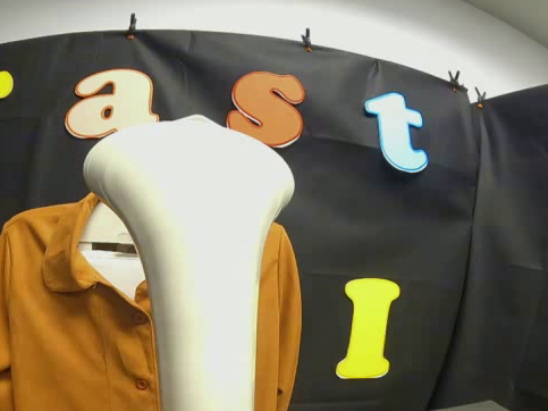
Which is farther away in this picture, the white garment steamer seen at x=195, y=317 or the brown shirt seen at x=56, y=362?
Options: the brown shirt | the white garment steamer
the brown shirt
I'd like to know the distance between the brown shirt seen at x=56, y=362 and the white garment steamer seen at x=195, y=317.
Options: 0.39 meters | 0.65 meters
0.39 meters
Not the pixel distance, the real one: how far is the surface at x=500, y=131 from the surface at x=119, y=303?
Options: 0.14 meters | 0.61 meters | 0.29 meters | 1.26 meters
1.26 meters
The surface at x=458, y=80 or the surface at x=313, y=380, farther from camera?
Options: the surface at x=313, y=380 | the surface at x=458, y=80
the surface at x=458, y=80
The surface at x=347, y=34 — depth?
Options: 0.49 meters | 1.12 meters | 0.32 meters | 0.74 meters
1.12 meters
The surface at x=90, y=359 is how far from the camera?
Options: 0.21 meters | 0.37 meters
0.37 meters
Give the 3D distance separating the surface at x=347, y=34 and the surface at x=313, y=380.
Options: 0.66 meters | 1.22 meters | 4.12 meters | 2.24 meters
1.22 meters
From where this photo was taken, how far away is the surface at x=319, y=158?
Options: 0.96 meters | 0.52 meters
0.96 meters
